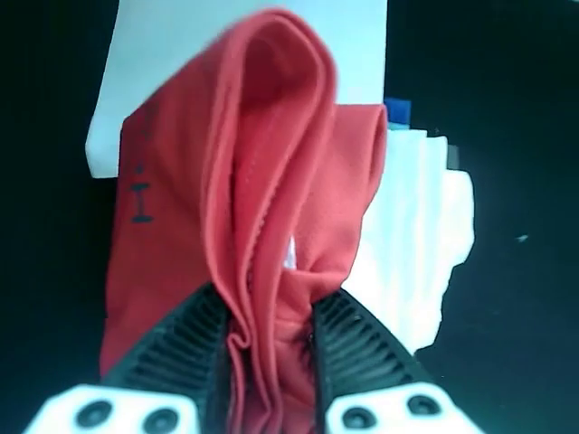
If you stretched a string from the white shirt near column 412, row 236 straight to the spot at pixel column 529, row 394, how long would it be (inches)? No need to be exact.
7 in
The spot at pixel column 102, row 293 farther than the spot at pixel column 137, row 351 by (inches)? No need to be exact.
7 in
how far away is the white shirt near column 412, row 236 from the camera in this shot
[inches] No need to be exact.
12 in
Tell me how far into the scene the spot at pixel column 569, row 89 sits, measured from the camera. [inches] No need to be exact.
15 in
How much depth separates the spot at pixel column 196, row 392 from the spot at pixel column 284, row 357 (inches)? No need to be exact.
1 in
Quick one: depth of the spot at pixel column 513, row 251 (inches)? No need to be exact.
14 in
Checking: how far is the spot at pixel column 102, row 293 from the spot at pixel column 284, row 357 (inches)? No need to be exact.
8 in
